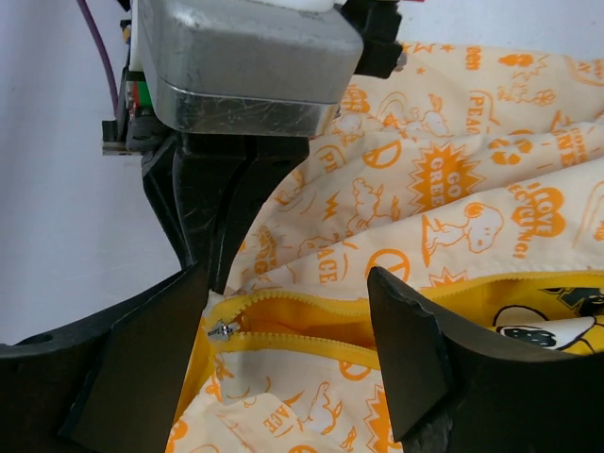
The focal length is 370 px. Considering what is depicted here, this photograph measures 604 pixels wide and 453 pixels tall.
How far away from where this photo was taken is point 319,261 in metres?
0.24

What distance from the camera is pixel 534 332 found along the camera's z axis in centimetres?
24.5

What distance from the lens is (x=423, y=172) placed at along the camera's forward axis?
288 millimetres

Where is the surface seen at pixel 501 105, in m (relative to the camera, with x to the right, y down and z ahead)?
(0.173, -0.110, 0.318)

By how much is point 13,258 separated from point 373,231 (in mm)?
386

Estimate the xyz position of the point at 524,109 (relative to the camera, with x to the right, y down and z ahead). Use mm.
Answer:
(192, -106, 316)

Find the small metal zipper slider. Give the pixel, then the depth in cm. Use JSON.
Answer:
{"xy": [222, 330], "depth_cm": 18.8}

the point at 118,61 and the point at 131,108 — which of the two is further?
the point at 118,61

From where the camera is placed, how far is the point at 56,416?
6.0cm

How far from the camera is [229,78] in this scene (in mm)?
73

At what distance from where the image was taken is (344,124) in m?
0.32

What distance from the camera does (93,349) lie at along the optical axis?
6.8 centimetres

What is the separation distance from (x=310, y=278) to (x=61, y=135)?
1.143 feet

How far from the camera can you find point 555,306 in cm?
27.9

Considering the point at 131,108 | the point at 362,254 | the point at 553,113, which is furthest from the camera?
the point at 553,113

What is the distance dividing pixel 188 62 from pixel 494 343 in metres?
0.08

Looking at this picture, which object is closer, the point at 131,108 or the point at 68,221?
the point at 131,108

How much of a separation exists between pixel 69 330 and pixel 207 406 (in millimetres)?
260
